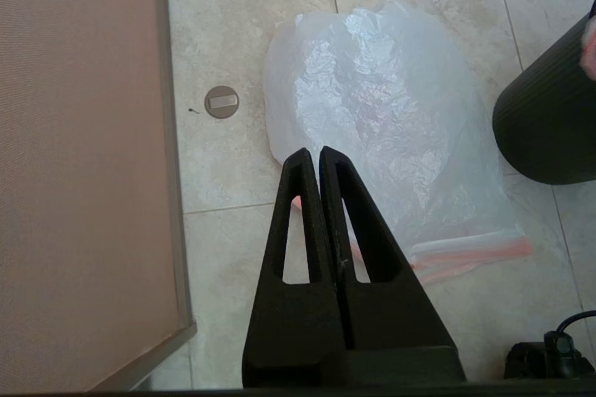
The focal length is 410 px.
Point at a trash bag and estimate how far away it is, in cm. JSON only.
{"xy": [369, 88], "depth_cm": 53.9}
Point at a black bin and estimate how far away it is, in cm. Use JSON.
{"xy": [583, 129], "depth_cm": 46.1}
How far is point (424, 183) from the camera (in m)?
0.545
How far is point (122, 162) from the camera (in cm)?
45.3
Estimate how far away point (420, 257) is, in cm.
59.5
